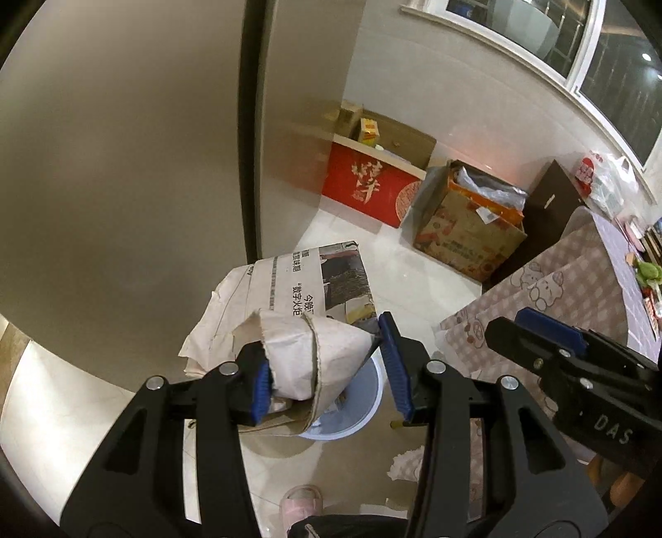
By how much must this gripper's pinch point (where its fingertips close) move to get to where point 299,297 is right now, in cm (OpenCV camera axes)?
(-2.0, -0.9, 2.3)

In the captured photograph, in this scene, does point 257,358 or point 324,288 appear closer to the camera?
point 257,358

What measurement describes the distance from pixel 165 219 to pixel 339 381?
31.3 centimetres

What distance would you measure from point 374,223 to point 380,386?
31.62 inches

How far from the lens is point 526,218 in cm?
87.8

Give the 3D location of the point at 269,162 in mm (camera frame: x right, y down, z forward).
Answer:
(-128, -187, 479)

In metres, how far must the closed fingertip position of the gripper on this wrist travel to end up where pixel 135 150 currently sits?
0.256

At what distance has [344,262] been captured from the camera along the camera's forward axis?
171 millimetres

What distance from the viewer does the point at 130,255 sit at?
0.245 meters

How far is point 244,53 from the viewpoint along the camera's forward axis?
0.898 ft

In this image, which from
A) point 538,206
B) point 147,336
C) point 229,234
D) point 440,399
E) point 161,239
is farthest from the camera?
point 538,206

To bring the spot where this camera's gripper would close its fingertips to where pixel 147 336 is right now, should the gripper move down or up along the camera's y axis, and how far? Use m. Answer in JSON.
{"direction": "down", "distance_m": 0.102}

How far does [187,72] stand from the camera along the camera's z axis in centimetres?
19.1

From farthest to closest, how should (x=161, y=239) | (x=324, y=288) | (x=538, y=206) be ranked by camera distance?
(x=538, y=206)
(x=161, y=239)
(x=324, y=288)

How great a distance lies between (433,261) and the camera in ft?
3.537

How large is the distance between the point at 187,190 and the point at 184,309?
239mm

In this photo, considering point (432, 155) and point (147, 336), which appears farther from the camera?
point (432, 155)

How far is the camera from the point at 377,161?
3.126 ft

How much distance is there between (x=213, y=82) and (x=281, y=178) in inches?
13.63

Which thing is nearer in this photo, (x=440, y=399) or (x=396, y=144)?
(x=440, y=399)

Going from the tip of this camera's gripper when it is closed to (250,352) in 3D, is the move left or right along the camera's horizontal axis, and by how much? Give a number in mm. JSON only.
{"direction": "left", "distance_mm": 30}

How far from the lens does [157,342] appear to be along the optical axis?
1.183 feet

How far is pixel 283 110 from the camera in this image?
0.427 m

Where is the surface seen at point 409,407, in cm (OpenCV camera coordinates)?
(2.2, 4.4, 6.2)

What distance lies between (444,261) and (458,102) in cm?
70.4

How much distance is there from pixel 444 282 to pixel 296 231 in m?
0.650

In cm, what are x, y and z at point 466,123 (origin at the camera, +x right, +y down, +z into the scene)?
(57.0, -56.2, 87.3)
